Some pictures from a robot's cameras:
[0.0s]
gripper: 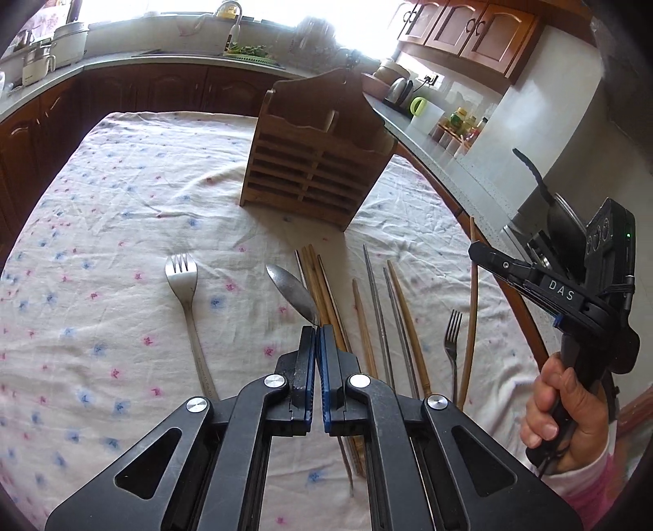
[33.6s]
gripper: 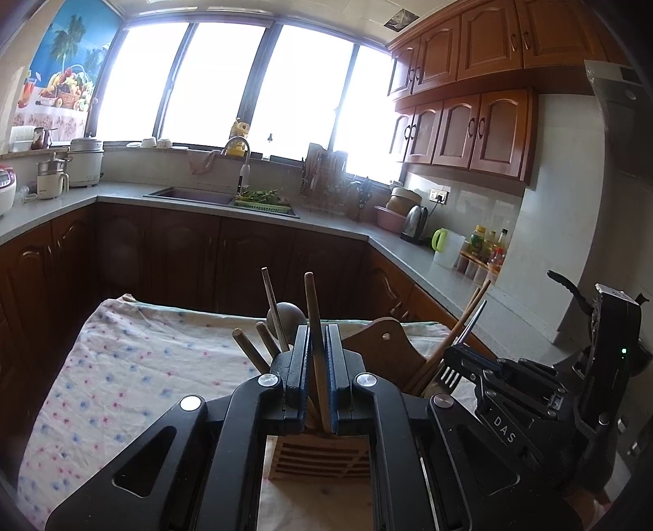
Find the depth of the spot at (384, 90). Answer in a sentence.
The photo places the spot at (384, 90) at a depth of 1.500 meters.
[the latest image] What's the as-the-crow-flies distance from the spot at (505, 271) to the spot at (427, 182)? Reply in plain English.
Straight-line distance, the spot at (505, 271) to the spot at (427, 182): 1.079 meters.
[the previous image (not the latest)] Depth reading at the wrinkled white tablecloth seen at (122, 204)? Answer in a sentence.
The camera's distance to the wrinkled white tablecloth seen at (122, 204) comes out to 0.221 meters.
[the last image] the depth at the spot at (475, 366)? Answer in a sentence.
In camera coordinates, the spot at (475, 366) has a depth of 0.153 meters.
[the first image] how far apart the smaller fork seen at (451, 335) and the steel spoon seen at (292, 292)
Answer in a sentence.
A straight line from the smaller fork seen at (451, 335) to the steel spoon seen at (292, 292) would be 0.241 meters long.
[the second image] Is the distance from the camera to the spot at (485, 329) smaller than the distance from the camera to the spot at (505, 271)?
Yep.
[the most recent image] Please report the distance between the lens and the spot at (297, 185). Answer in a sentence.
The spot at (297, 185) appears at a camera distance of 1.588 meters.
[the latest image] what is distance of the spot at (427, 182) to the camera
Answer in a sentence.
The spot at (427, 182) lies at roughly 1.633 meters from the camera.
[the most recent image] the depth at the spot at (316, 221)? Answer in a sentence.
The spot at (316, 221) has a depth from the camera of 1.276 meters.
